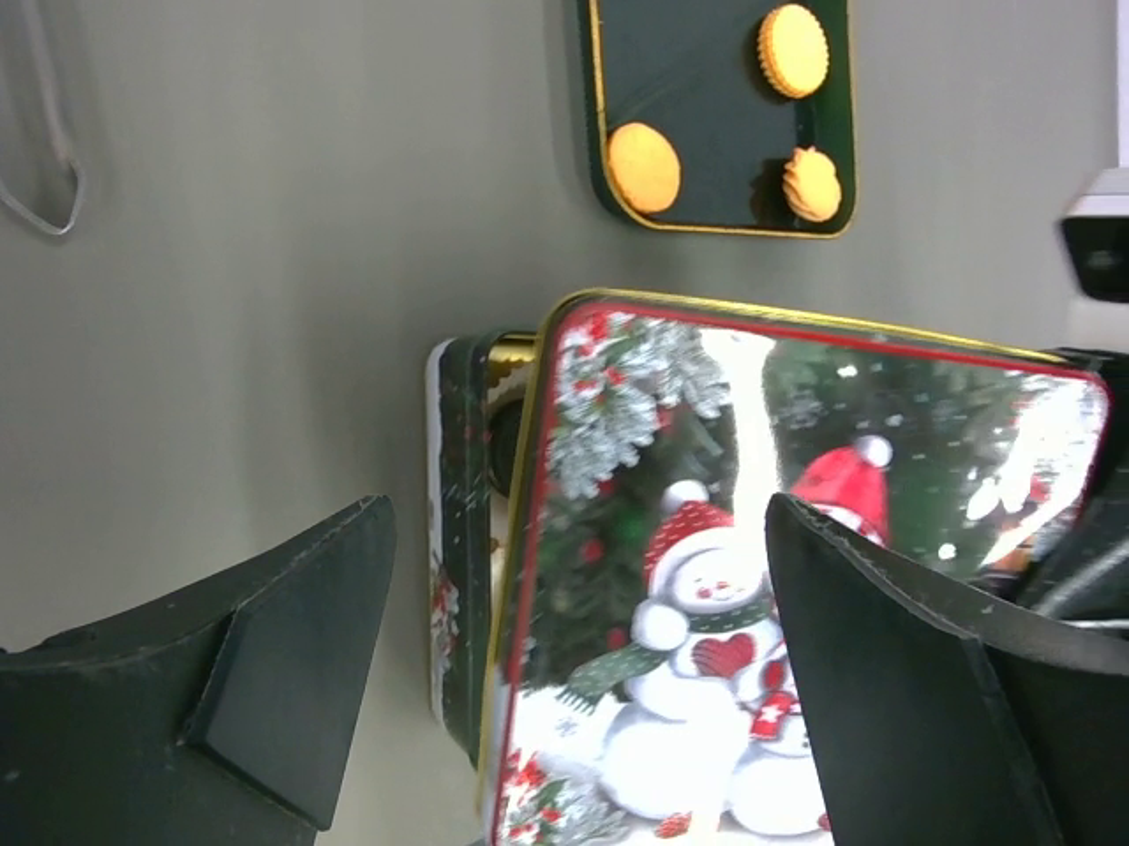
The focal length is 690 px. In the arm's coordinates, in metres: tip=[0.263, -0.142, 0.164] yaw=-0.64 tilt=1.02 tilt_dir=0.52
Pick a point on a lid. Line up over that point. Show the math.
Lid: pixel (644, 714)
Where the gripper would land: (518, 503)
Offset right in the image ~ 0.041 m
Offset up in the image ~ -0.062 m
Image right, in the arm's axes = (cos(yaw), sin(yaw)) = (cos(-0.64), sin(-0.64)) = (0.802, -0.597)
Image up, in the arm's axes = (-sin(yaw), cos(yaw)) = (0.597, 0.802)
Move = offset right * image right + offset up * image up = 0.041 * (0.802, -0.597) + (-0.062) * (0.597, 0.802) = (-0.004, -0.074) m
Goal = tip + move = (0.263, -0.142) + (-0.004, -0.074) = (0.259, -0.216) m
Length of the move = sqrt((-0.004)**2 + (-0.074)**2) = 0.074 m
Lined up before moving (within 0.02 m)? 0.074 >= 0.02, so no
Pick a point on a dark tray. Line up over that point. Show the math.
Dark tray: pixel (672, 62)
Where the gripper would land: (518, 503)
Offset right in the image ~ 0.144 m
Offset up in the image ~ 0.208 m
Image right, in the arm's axes = (cos(yaw), sin(yaw)) = (cos(-0.64), sin(-0.64)) = (0.802, -0.597)
Image up, in the arm's axes = (-sin(yaw), cos(yaw)) = (0.597, 0.802)
Move = offset right * image right + offset up * image up = 0.144 * (0.802, -0.597) + 0.208 * (0.597, 0.802) = (0.240, 0.081) m
Goal = tip + move = (0.263, -0.142) + (0.240, 0.081) = (0.503, -0.061) m
Length of the move = sqrt(0.240**2 + 0.081**2) = 0.253 m
Lined up before moving (within 0.02 m)? 0.253 >= 0.02, so no
